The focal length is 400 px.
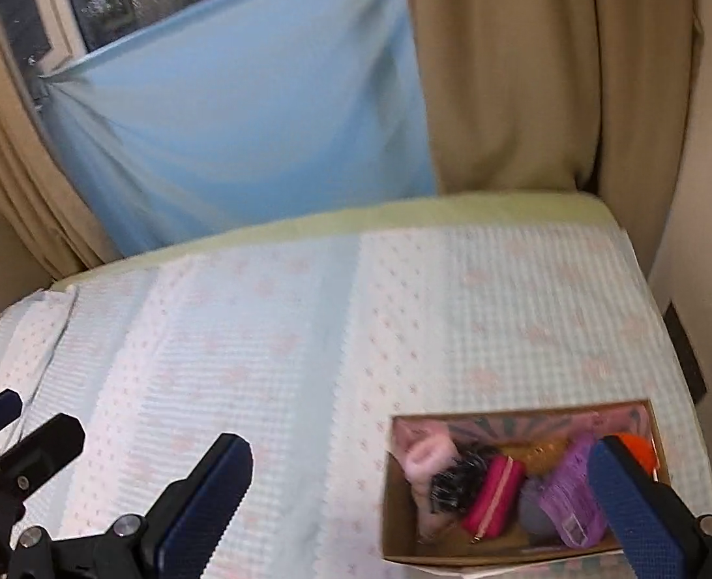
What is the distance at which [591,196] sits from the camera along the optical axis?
754 millimetres

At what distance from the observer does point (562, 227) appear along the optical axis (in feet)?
2.286

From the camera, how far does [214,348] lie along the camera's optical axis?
0.735 m

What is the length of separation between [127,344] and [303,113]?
28.17 inches

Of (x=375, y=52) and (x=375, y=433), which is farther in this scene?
(x=375, y=52)

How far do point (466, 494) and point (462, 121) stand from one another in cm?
67.8

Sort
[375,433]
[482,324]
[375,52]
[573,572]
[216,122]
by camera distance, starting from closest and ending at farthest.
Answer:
[573,572] < [375,433] < [482,324] < [375,52] < [216,122]

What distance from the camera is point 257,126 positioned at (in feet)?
3.332

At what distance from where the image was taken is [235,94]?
952 mm

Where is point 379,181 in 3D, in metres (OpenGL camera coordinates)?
(0.059, 0.300, -1.091)

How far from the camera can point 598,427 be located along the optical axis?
1.285 feet

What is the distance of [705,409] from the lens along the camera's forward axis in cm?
53.1

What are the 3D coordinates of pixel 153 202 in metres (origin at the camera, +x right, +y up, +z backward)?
(-0.688, 0.301, -1.209)

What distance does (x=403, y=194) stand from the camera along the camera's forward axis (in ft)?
3.623

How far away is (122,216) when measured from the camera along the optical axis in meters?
1.261

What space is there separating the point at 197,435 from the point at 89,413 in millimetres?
355

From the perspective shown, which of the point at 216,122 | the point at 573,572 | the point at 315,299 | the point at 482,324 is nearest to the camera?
the point at 573,572

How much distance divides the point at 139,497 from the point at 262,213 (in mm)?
875

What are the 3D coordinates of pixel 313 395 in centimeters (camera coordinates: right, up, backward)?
(-6.9, -16.2, -60.6)

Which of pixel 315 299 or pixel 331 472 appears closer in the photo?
pixel 331 472

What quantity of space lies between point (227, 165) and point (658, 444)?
3.875 feet

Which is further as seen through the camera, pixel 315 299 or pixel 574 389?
pixel 315 299

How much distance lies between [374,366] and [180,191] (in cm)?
93.3
